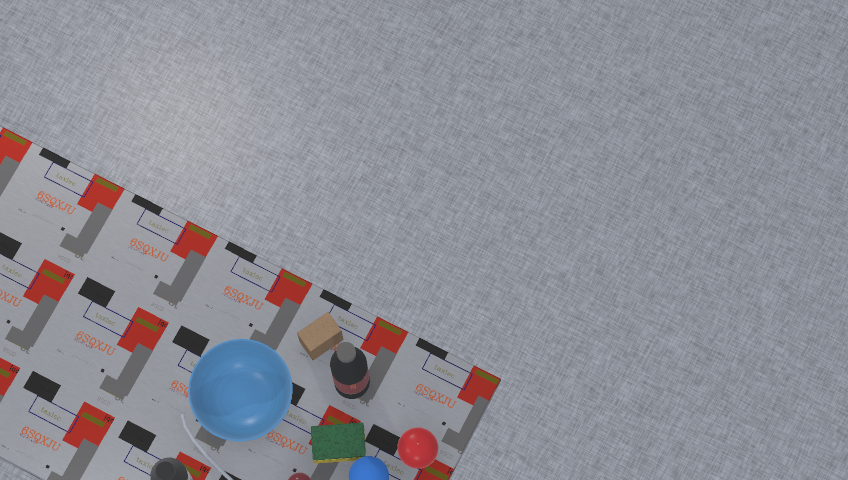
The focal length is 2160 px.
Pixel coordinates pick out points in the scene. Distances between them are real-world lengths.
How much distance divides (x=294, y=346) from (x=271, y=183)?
44.01 inches

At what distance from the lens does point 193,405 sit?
3.553 meters

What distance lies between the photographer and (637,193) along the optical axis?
4.697 m

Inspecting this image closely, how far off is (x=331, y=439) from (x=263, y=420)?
123 mm

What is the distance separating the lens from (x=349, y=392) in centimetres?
356.3

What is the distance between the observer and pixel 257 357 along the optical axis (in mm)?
3608

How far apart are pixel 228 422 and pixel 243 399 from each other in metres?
0.047

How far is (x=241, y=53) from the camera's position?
4794 millimetres

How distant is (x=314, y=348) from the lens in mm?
3568

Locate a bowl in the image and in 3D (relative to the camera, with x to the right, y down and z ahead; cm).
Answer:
(240, 390), at (-30.8, 25.2, 361.7)

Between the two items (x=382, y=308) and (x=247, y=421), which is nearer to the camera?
(x=247, y=421)

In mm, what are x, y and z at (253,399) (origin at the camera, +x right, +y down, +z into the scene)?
(-286, 267, 3613)

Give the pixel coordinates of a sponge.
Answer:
(338, 442)

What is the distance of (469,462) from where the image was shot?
4.541 metres

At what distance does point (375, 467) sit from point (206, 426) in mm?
287

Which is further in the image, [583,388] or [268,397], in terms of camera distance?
[583,388]

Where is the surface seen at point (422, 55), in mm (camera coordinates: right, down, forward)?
(-3, -410, 4789)

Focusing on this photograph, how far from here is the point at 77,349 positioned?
3.643 meters
